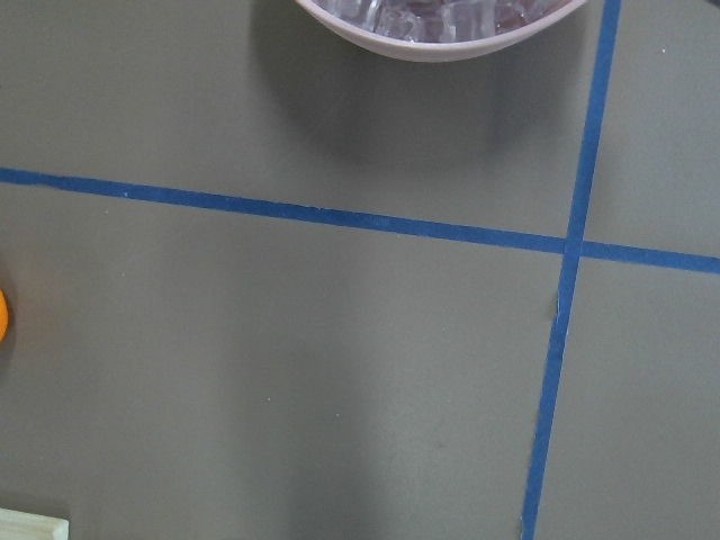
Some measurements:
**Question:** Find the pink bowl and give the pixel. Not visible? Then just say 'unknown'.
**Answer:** (438, 27)

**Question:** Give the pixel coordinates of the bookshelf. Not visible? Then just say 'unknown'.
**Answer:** unknown

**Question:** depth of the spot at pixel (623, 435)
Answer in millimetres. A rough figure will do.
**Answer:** 330 millimetres

